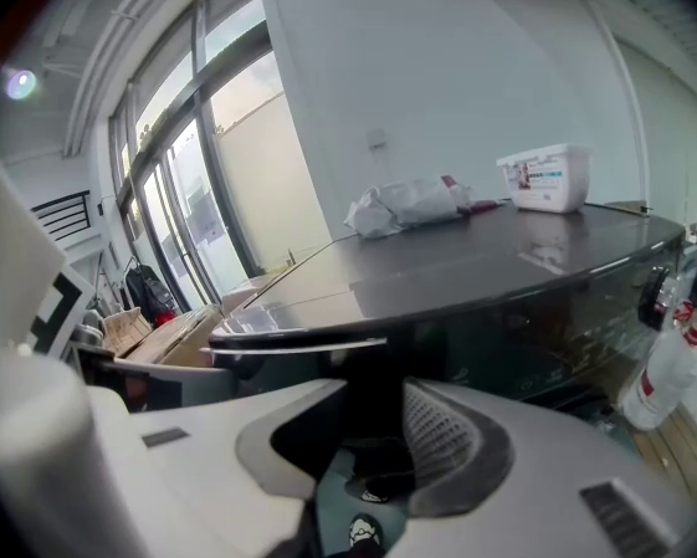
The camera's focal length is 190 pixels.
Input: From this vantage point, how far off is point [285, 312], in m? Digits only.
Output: 0.158
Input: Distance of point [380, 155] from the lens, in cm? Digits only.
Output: 81.9
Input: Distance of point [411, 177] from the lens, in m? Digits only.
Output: 0.819
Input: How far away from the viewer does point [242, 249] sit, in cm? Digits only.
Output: 155.2
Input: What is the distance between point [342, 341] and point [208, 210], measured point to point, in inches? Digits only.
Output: 82.0
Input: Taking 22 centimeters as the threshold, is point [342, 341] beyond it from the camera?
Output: no
